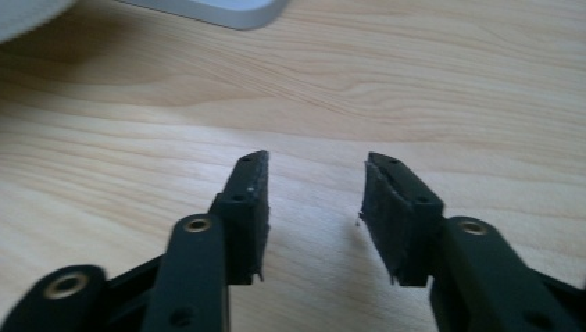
In the depth comparison of pixel (424, 188) and pixel (432, 139), the closer one is pixel (424, 188).
In the depth comparison of pixel (75, 113) and pixel (475, 172), the closer one is pixel (475, 172).
In the depth comparison of pixel (438, 303) and pixel (403, 114), the closer one is pixel (438, 303).
Along the camera's viewing axis, pixel (61, 113) is fifteen centimetres out.
The 3D distance between pixel (475, 172) and pixel (403, 114) comes to four centimetres.
